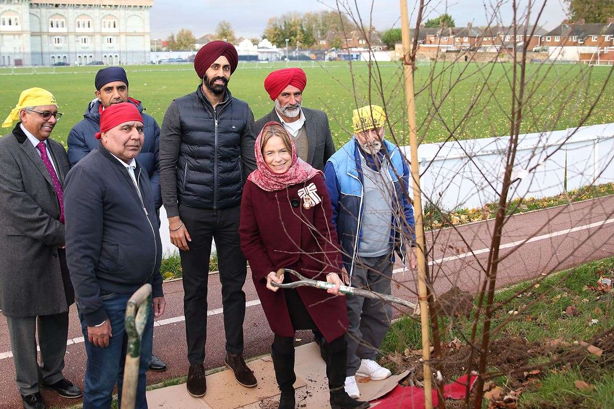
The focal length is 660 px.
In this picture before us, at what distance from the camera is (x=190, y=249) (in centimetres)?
478

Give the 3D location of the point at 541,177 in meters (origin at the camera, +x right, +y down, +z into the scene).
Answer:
(3.66, -0.42, 10.43)

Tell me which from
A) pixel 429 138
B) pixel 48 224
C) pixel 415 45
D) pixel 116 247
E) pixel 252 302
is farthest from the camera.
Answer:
pixel 429 138

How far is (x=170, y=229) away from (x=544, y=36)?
9.11 feet

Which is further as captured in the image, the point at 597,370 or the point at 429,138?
the point at 429,138

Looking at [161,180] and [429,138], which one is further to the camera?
[429,138]

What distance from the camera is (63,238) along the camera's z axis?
4528 millimetres

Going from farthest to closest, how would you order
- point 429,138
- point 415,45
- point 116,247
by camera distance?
point 429,138 → point 116,247 → point 415,45

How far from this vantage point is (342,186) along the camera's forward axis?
4603 mm

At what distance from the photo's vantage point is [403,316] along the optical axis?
5.88 metres

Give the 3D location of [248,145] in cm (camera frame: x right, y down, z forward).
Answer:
(-44, -45, 496)

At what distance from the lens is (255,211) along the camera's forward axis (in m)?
4.21

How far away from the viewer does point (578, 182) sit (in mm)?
11329

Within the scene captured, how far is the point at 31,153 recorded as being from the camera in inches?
176

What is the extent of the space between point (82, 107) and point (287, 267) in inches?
1077

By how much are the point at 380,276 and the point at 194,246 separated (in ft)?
4.49

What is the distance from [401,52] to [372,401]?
2.51 m

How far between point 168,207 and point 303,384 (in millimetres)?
1621

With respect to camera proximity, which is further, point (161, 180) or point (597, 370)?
point (161, 180)

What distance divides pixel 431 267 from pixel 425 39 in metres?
1.21

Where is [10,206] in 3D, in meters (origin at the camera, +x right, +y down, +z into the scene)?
(-2.01, 0.01, 4.38)

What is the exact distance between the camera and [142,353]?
3.94 meters

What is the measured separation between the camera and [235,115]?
481cm
